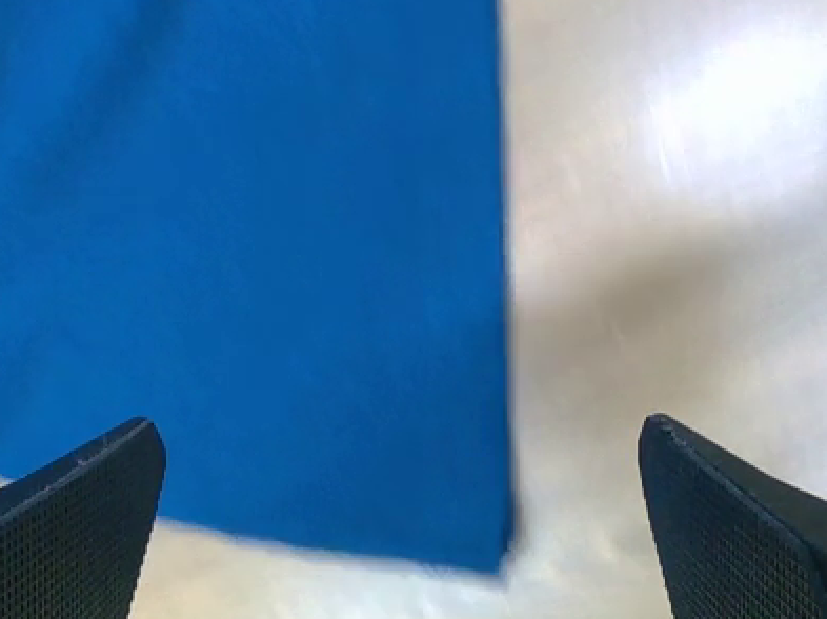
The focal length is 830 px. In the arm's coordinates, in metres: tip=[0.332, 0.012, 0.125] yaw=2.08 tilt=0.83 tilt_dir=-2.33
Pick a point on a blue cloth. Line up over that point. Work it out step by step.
Blue cloth: pixel (125, 131)
Going straight down, the gripper lands at: (515, 360)
Gap right in the picture ≈ -0.132 m
Gap up in the picture ≈ 0.074 m
Picture right, in the arm's axes = (cos(yaw), sin(yaw)) = (cos(2.08), sin(2.08)) = (-0.487, 0.873)
Picture up, in the arm's axes = (-sin(yaw), cos(yaw)) = (-0.873, -0.487)
Move = gap right × picture right + gap up × picture up = -0.132 × (-0.487, 0.873) + 0.074 × (-0.873, -0.487) = (0.000, -0.151) m
New position = tip + move = (0.332, 0.012) + (0.000, -0.151) = (0.332, -0.139) m
Distance to move = √(0.000² + (-0.151)²) = 0.151 m
Lined up to begin with (within 0.02 m)? 0.151 ≥ 0.02, so no
